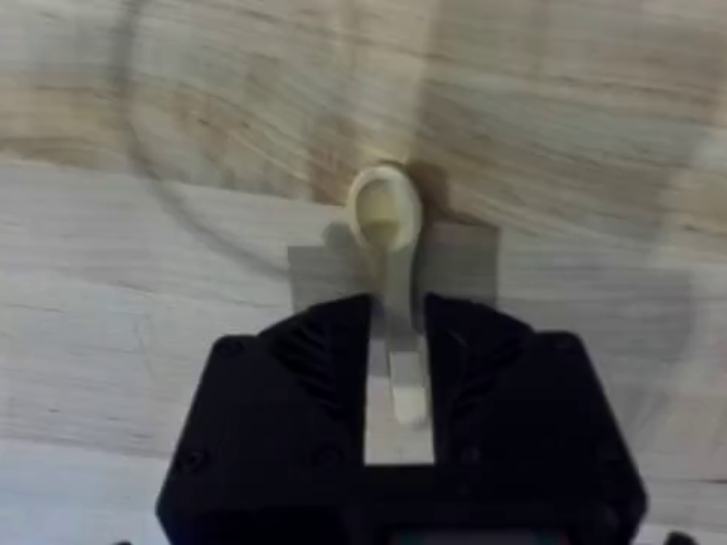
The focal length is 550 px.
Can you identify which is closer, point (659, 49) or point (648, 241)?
point (659, 49)

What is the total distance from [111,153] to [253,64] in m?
0.058

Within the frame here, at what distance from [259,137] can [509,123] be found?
0.079 metres

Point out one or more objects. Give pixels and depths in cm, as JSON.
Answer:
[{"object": "wooden spoon", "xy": [388, 212], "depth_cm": 18.5}]

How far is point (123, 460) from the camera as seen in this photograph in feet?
0.855

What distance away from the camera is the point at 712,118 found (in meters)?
0.164

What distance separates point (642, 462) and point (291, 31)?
22.1 cm

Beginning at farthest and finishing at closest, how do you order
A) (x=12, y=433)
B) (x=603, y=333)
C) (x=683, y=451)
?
(x=12, y=433) → (x=683, y=451) → (x=603, y=333)

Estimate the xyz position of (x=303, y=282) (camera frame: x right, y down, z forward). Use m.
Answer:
(-0.022, 0.004, 0.205)

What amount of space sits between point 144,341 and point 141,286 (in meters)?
0.026

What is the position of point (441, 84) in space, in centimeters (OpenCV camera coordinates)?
(2.4, -5.7, 16.6)

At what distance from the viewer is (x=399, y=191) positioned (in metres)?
0.180

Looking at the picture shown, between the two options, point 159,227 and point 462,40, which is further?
point 159,227

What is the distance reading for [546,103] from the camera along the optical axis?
0.545ft

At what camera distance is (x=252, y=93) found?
17.2 centimetres

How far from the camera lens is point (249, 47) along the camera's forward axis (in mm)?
166

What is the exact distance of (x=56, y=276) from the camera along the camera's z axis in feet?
0.697

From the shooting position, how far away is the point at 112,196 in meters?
0.194
